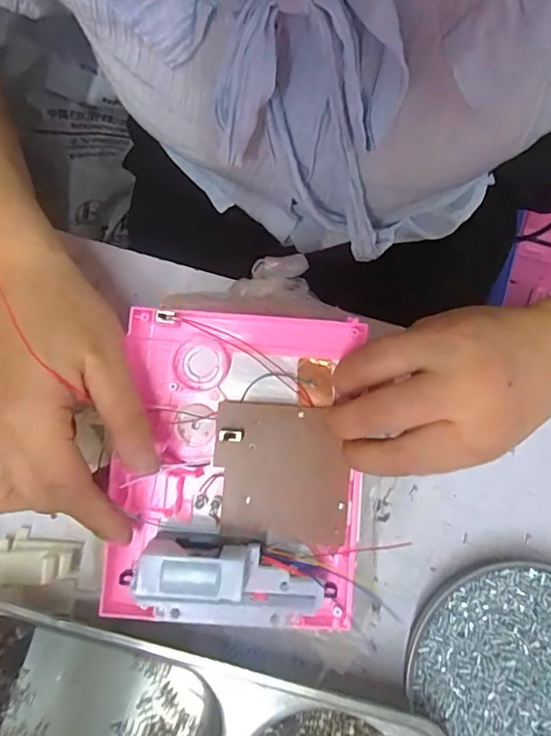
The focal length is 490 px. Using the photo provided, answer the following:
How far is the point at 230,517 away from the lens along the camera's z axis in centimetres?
27.6

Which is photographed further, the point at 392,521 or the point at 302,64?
the point at 392,521

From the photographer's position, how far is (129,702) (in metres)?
0.310

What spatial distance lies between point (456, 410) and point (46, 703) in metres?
0.291

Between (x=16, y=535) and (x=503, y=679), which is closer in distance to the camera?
(x=503, y=679)

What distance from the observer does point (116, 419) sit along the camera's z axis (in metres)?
0.249

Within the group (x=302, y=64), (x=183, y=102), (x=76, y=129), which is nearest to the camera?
(x=302, y=64)

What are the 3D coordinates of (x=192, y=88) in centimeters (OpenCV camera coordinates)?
(-4.2, -14.4, 24.3)

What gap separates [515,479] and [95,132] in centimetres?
83.5

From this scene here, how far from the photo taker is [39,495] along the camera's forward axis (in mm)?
253

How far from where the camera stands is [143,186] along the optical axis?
0.434 m

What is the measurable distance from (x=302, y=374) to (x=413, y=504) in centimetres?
12.0

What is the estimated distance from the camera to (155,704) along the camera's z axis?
0.308 meters

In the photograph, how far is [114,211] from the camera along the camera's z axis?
957 mm

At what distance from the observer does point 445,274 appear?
506mm

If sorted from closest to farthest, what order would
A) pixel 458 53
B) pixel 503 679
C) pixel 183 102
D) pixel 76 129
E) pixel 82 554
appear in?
1. pixel 458 53
2. pixel 183 102
3. pixel 503 679
4. pixel 82 554
5. pixel 76 129

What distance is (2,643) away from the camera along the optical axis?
0.316 m

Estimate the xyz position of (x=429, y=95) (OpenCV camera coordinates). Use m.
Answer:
(0.075, -0.132, 0.223)

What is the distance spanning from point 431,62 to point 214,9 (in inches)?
3.94

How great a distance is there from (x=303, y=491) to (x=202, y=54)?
0.230m

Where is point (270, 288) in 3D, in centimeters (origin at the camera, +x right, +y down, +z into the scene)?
(-0.2, -5.4, 32.0)

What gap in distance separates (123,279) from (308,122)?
0.570ft

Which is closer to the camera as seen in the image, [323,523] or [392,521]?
[323,523]
